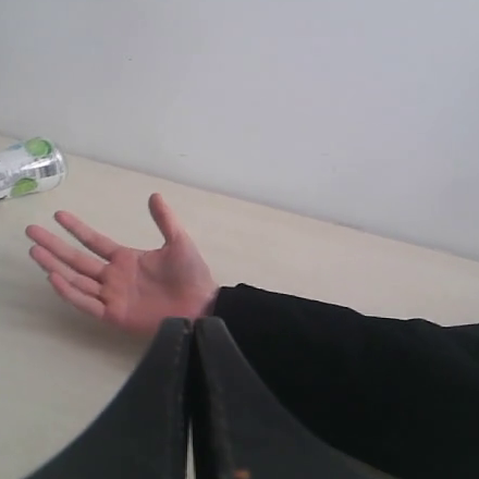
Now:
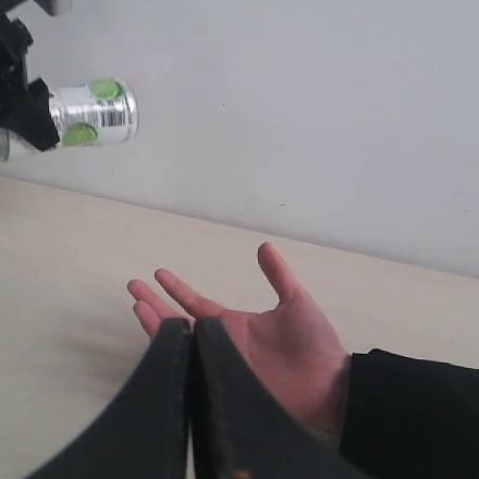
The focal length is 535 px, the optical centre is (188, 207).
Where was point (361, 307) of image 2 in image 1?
[239, 247]
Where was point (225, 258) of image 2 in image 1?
[127, 202]
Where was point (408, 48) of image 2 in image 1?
[293, 24]
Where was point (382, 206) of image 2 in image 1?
[266, 160]
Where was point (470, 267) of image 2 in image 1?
[333, 215]
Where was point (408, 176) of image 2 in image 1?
[288, 136]
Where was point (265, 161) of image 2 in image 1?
[167, 114]
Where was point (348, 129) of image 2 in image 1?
[240, 91]
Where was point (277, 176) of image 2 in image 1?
[177, 129]
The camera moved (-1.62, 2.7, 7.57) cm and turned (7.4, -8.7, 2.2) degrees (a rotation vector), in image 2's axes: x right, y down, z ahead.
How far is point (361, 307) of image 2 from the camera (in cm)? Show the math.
Match in image 1: (239, 247)
Lens distortion: small
With the camera's turn undone = (239, 247) rotated by (-7.4, 8.7, -2.2) degrees = (328, 316)
Disparity in x = 328 - 361 = -33 px
Pixels from centre = 328 - 188 = 140 px
Depth = (focal length * move right - pixels from centre * move ahead) / disparity = (535 * (-1.62) - 140 * 7.57) / (-33) = (-866.7 - 1059.8) / (-33) = -1926.5 / (-33) = 58.4 cm
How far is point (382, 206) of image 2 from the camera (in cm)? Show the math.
Match in image 1: (266, 160)
Lens distortion: small
With the camera's turn undone = (266, 160) rotated by (-7.4, 8.7, -2.2) degrees = (351, 224)
Disparity in x = 351 - 382 = -31 px
Pixels from centre = 351 - 188 = 163 px
Depth = (focal length * move right - pixels from centre * move ahead) / disparity = (535 * (-1.62) - 163 * 7.57) / (-31) = (-866.7 - 1233.91) / (-31) = -2100.61 / (-31) = 67.8 cm
